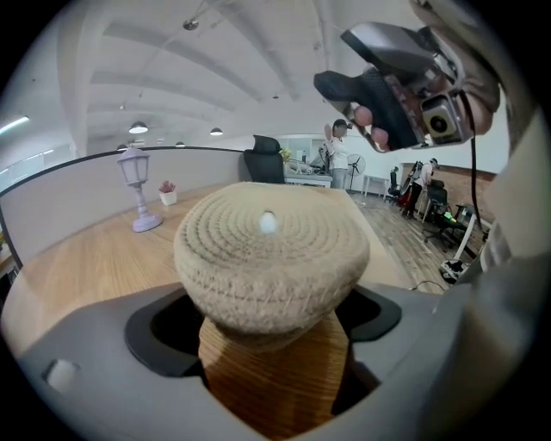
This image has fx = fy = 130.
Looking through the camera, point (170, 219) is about 29 cm away.
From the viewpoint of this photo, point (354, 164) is 407 cm away.
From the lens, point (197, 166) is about 69 cm away.
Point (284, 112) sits 451 cm from the camera.
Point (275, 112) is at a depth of 460 cm.
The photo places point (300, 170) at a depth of 164 cm.
